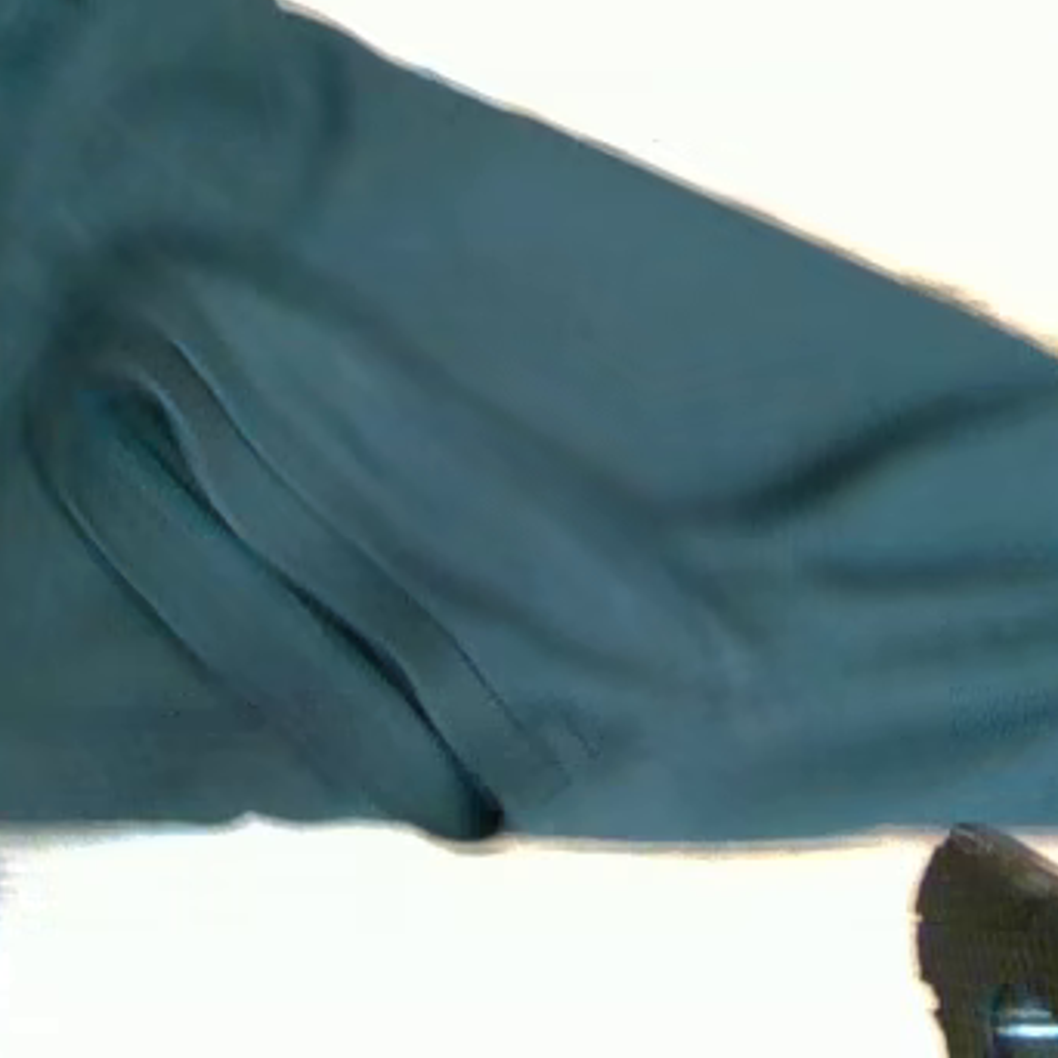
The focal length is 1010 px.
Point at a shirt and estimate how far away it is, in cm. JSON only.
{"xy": [487, 533], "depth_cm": 25.9}
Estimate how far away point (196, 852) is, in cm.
24.7
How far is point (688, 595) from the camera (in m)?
0.28
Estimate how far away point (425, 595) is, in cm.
25.3
